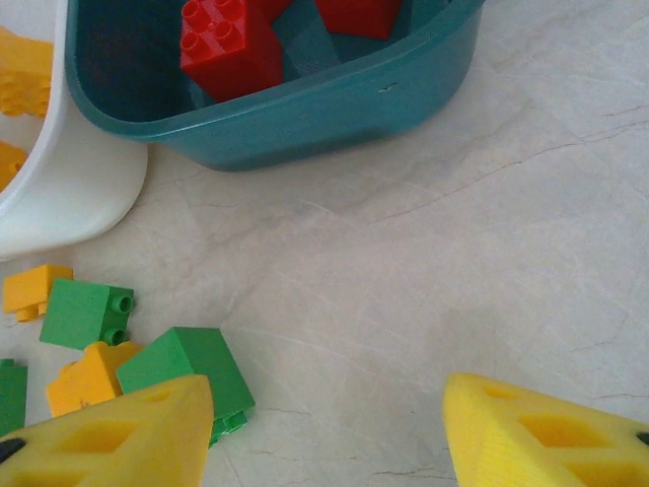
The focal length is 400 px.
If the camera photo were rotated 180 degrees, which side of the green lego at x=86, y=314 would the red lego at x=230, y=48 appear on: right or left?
left
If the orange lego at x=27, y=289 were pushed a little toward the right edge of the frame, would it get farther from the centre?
no
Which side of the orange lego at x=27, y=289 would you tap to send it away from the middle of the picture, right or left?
right
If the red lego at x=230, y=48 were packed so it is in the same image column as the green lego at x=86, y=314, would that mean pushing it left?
yes
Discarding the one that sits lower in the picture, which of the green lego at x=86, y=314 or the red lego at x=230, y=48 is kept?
the red lego
